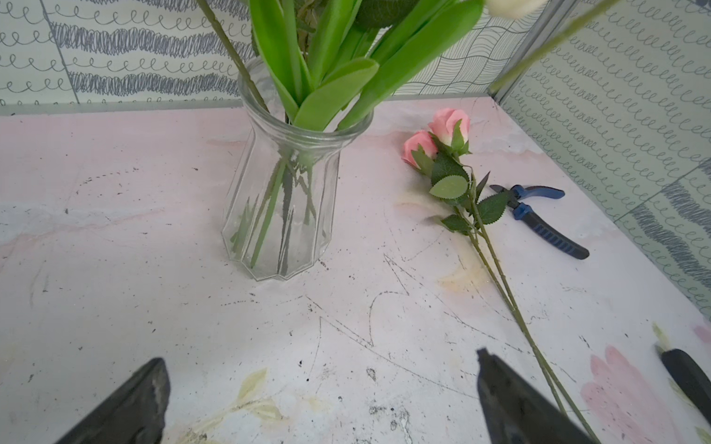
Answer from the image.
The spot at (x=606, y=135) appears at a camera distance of 62.4 cm.
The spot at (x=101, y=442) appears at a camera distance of 6.6 cm.
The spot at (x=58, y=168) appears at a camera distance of 29.5 cm.
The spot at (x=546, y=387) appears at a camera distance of 36.0 cm.
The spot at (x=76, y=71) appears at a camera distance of 33.4 cm.
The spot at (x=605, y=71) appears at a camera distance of 60.1 cm.
